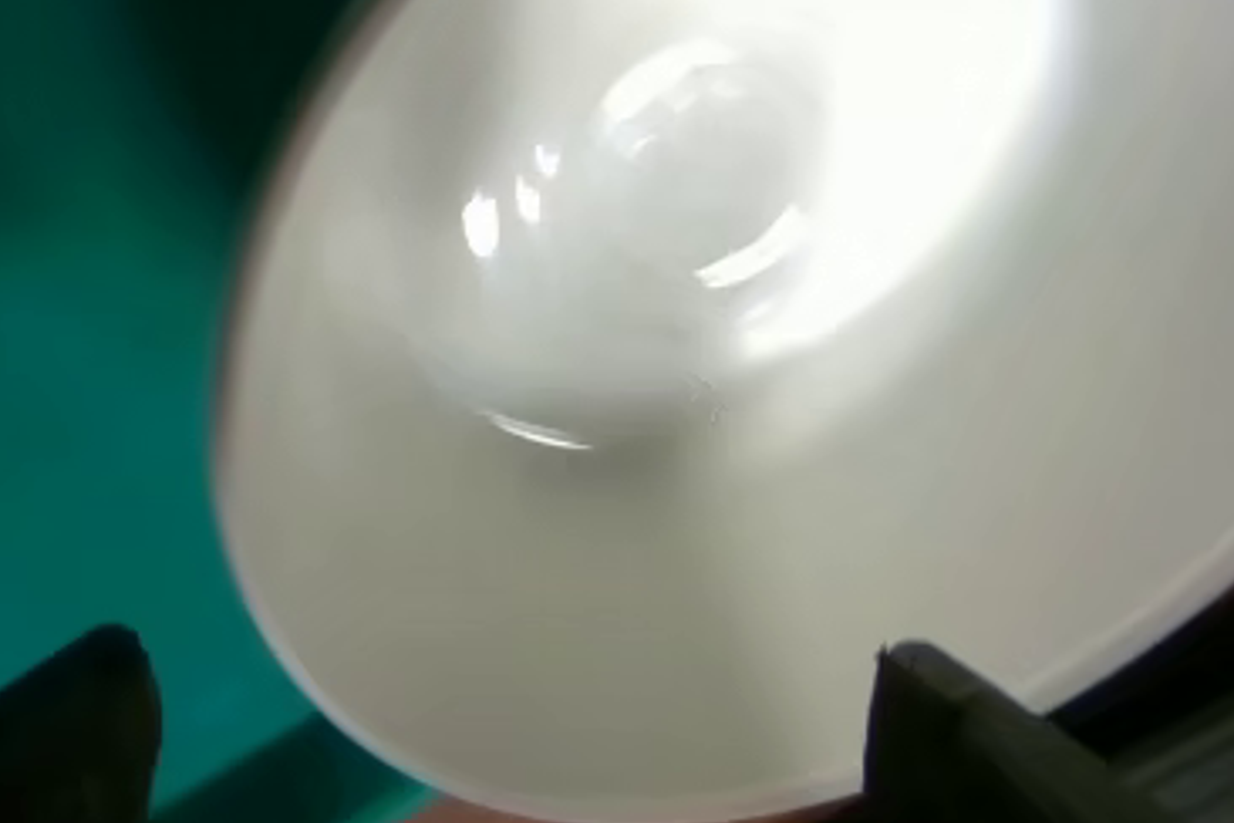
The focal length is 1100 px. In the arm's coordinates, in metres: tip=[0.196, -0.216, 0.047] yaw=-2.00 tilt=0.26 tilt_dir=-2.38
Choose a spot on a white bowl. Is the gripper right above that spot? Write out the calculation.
White bowl: at (891, 204)
Where the gripper would land: (421, 383)
Gap right in the image ~ 0.062 m
Gap up in the image ~ 0.015 m
Image right, in the arm's axes = (cos(yaw), sin(yaw)) = (cos(-2.00), sin(-2.00)) = (-0.416, -0.909)
Image up, in the arm's axes = (-sin(yaw), cos(yaw)) = (0.909, -0.416)
Move = gap right * image right + gap up * image up = 0.062 * (-0.416, -0.909) + 0.015 * (0.909, -0.416) = (-0.012, -0.063) m
Goal = tip + move = (0.196, -0.216) + (-0.012, -0.063) = (0.184, -0.279) m
Distance to move = sqrt((-0.012)**2 + (-0.063)**2) = 0.064 m
Lined up (within 0.02 m)? 0.064 >= 0.02, so no
